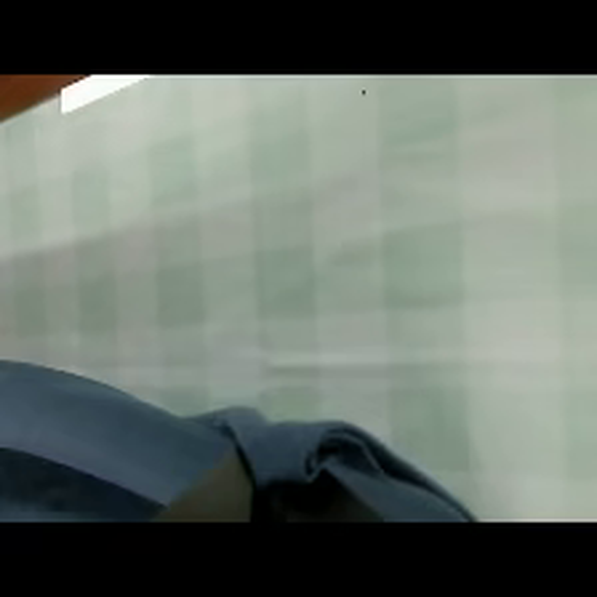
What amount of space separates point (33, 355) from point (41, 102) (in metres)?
0.19

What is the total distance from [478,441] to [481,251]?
0.283 ft

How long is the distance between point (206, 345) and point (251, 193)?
9.5cm

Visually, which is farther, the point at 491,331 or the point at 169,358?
the point at 169,358

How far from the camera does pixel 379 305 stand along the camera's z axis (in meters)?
0.30

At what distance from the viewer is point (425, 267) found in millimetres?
286

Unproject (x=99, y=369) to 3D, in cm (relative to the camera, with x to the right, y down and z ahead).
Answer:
(-11.2, 2.6, 42.8)

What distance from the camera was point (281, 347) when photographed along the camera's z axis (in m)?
0.34

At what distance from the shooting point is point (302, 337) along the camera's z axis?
1.082ft

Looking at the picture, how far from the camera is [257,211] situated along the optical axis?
33.9 centimetres

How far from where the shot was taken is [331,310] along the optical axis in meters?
0.32

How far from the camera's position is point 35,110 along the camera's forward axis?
0.45 meters

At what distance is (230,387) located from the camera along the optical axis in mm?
361

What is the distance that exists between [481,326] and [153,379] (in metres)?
0.21

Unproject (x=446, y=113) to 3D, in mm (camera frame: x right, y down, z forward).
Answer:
(83, -97, 273)

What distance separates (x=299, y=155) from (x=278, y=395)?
130 millimetres

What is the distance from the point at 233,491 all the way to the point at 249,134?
0.790 ft

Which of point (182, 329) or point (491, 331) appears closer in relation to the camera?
point (491, 331)

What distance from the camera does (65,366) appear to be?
0.45 metres

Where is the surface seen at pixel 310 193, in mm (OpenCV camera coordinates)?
(27, -72, 318)

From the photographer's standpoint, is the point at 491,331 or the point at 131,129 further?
the point at 131,129
